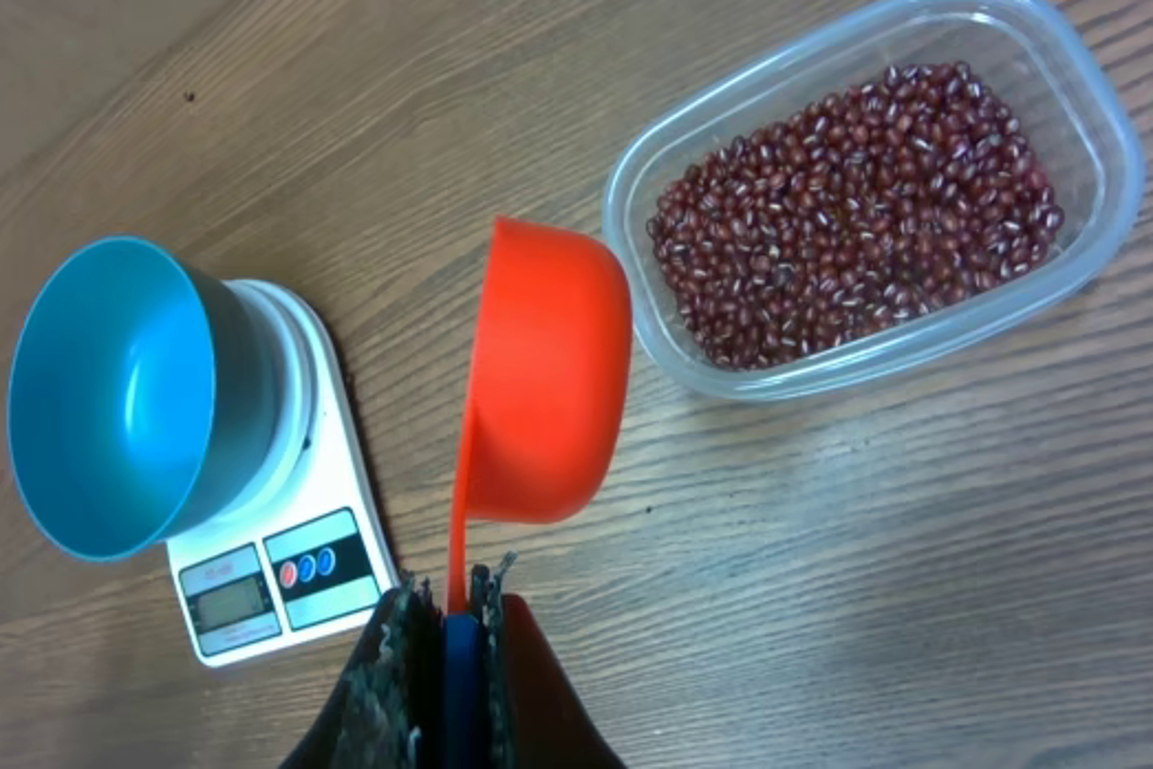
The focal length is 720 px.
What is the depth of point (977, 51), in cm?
24.8
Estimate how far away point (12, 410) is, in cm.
40.2
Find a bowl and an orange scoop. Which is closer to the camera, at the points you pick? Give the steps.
Bowl: pixel (979, 20), depth ≈ 23.7 cm
Orange scoop: pixel (543, 406), depth ≈ 11.0 cm
Compare the depths: 11.0 < 23.7
Answer: orange scoop
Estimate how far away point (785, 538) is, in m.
0.306
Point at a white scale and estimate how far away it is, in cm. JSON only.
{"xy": [285, 567], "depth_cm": 40.6}
